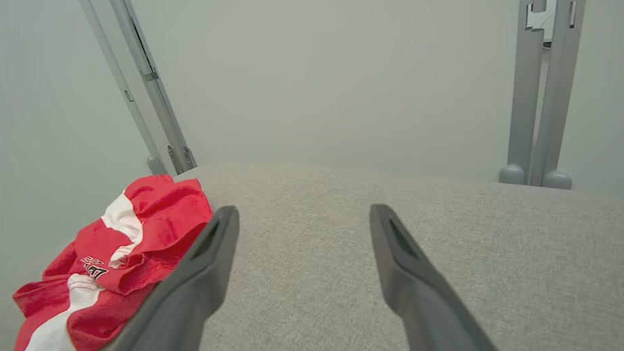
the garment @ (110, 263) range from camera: 0.306 metres
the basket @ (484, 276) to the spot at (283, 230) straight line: Can't see any basket
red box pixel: Red box not found
